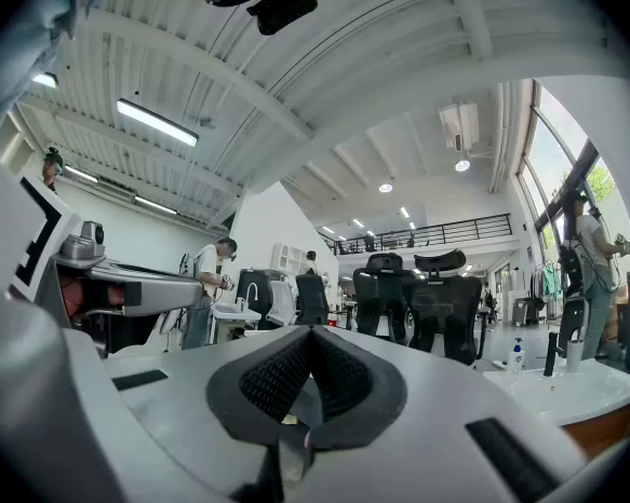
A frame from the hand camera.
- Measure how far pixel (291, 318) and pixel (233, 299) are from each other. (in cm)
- Between pixel (291, 318) and pixel (233, 299), the distance is 111.2 centimetres.
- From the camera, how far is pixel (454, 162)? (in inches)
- From the viewpoint of this photo, pixel (454, 162) is 153.6 inches away.
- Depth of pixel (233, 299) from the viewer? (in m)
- The estimated depth of pixel (233, 299) from the camera is 2.336 metres.
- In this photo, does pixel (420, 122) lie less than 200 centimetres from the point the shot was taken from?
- No
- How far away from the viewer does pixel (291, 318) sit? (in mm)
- The depth of pixel (291, 318) is 1821 millimetres.
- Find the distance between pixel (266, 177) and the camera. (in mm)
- Pixel (266, 177) sits 2265 millimetres from the camera.
